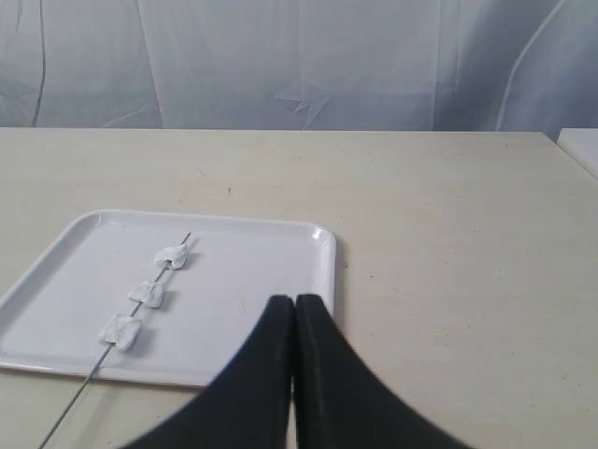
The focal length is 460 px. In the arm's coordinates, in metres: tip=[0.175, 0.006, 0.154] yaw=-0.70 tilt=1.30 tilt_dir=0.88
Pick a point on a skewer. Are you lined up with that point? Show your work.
Skewer: pixel (68, 407)
Going straight down, the gripper lands: below the image
Gap right in the image ≈ -0.148 m
Gap up in the image ≈ 0.089 m
Image right, in the arm's axes = (cos(yaw), sin(yaw)) = (cos(-0.70), sin(-0.70)) = (0.765, -0.644)
Image up, in the arm's axes = (-sin(yaw), cos(yaw)) = (0.644, 0.765)
Move = gap right × image right + gap up × image up = -0.148 × (0.765, -0.644) + 0.089 × (0.644, 0.765) = (-0.056, 0.163) m
Goal = tip + move = (0.175, 0.006) + (-0.056, 0.163) = (0.119, 0.169) m
Distance to move = √((-0.056)² + 0.163²) = 0.172 m
Lined up (within 0.02 m)? 0.172 ≥ 0.02, so no
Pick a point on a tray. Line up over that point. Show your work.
Tray: pixel (252, 272)
Going straight down, the gripper lands: below the image
Gap right in the image ≈ -0.041 m
Gap up in the image ≈ 0.221 m
Image right, in the arm's axes = (cos(yaw), sin(yaw)) = (cos(-0.70), sin(-0.70)) = (0.765, -0.644)
Image up, in the arm's axes = (-sin(yaw), cos(yaw)) = (0.644, 0.765)
Move = gap right × image right + gap up × image up = -0.041 × (0.765, -0.644) + 0.221 × (0.644, 0.765) = (0.111, 0.195) m
Goal = tip + move = (0.175, 0.006) + (0.111, 0.195) = (0.286, 0.201) m
Distance to move = √(0.111² + 0.195²) = 0.224 m
Lined up before the move (within 0.02 m)? 0.224 ≥ 0.02, so no
